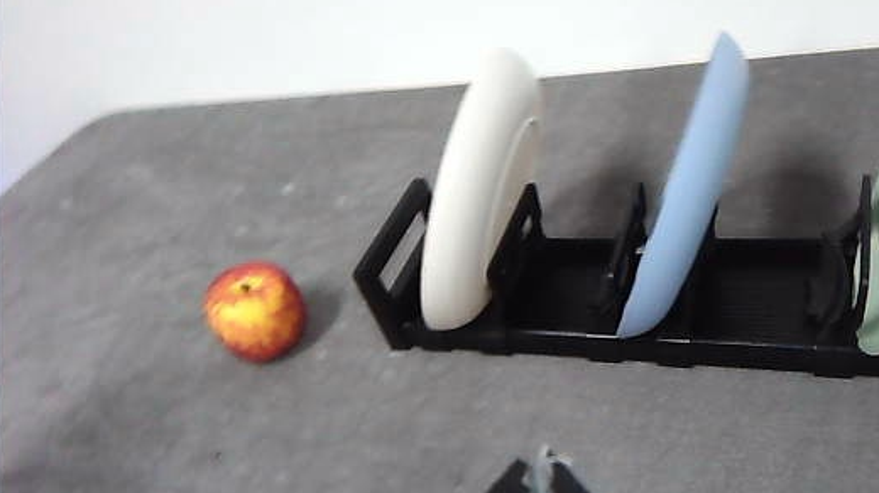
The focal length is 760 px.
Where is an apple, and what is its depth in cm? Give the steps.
Position in the image: (256, 313)
Endpoints: (233, 267), (278, 356)
Apparent span = sqrt((278 - 233)**2 + (356 - 267)**2) = 100 px
Real span ~ 7.7 cm
Depth = focal length * real span / apparent span = 760 * 7.7 / 100 = 58.5 cm
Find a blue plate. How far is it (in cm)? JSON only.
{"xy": [704, 157], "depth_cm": 38.8}
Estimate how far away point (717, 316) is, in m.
0.523
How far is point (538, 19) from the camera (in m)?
0.782
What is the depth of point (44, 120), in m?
1.070
